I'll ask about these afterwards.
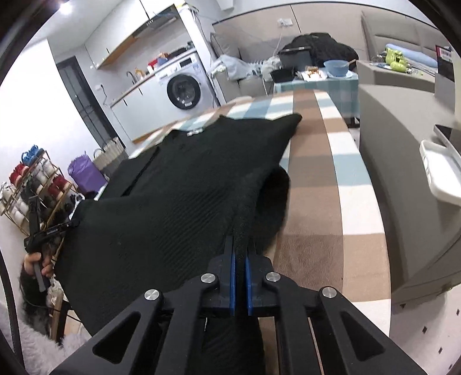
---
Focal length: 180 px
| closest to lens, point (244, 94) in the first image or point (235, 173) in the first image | point (235, 173) in the first image |
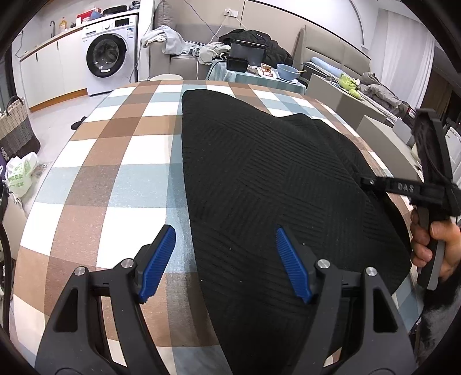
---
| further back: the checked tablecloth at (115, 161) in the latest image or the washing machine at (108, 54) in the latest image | the washing machine |
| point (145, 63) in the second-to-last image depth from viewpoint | 2.428 metres |
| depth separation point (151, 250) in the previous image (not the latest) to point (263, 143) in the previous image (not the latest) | 0.084 metres |
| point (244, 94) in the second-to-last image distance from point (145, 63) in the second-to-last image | 2.226 metres |
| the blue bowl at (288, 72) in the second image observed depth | 1.057 metres |
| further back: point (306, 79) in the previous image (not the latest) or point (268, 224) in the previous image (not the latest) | point (306, 79) in the previous image (not the latest) |
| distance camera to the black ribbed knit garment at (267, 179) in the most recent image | 0.166 metres |
